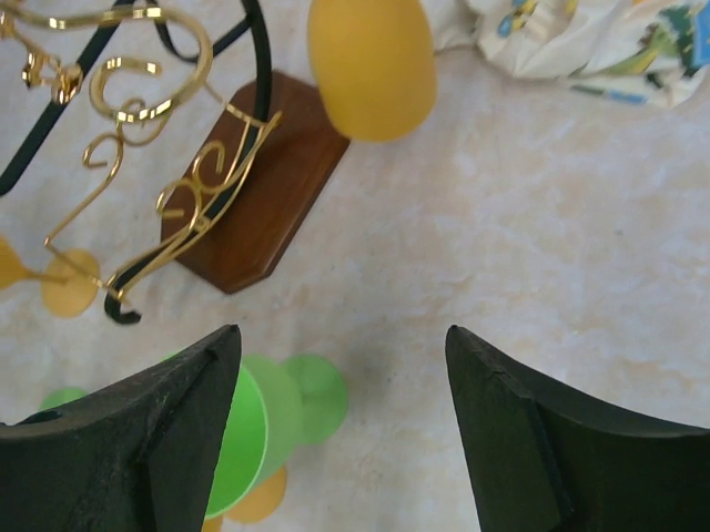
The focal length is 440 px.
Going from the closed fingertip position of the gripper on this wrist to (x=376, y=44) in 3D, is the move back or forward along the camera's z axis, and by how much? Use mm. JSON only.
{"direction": "forward", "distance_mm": 90}

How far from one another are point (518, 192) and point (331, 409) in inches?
9.61

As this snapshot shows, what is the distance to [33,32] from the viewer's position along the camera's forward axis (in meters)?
0.55

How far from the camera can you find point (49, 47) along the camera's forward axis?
21.15 inches

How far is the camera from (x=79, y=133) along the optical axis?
49.8 cm

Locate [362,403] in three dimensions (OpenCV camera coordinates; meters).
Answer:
(0.006, 0.113, 0.365)

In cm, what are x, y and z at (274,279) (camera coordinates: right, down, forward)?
(-7.5, 1.0, 40.5)

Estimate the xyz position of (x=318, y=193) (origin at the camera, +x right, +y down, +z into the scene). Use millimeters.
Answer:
(-34, -72, 409)

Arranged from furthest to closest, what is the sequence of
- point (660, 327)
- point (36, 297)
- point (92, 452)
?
1. point (36, 297)
2. point (660, 327)
3. point (92, 452)

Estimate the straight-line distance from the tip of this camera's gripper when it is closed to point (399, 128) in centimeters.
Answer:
19.2

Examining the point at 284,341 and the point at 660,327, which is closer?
the point at 660,327

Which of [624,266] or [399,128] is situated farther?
[624,266]

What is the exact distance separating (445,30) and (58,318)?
1.583 feet

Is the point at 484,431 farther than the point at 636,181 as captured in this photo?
No

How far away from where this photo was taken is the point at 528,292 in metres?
0.35

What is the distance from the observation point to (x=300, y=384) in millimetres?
379

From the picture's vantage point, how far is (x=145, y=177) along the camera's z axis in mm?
463

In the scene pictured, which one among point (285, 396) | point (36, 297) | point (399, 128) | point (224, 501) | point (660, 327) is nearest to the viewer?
point (224, 501)

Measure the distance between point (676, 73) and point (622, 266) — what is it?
0.509ft

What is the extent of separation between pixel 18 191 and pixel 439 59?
1.627 ft

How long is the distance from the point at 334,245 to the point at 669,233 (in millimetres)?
272

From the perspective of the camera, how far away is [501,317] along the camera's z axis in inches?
13.89

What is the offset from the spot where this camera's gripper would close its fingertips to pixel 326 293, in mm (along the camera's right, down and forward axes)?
(-22, 1, 242)

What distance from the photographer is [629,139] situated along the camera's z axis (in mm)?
356

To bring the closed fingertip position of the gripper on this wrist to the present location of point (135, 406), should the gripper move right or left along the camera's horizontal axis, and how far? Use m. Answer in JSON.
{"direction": "left", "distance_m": 0.035}

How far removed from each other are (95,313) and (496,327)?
0.39 m

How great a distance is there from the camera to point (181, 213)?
0.43 metres
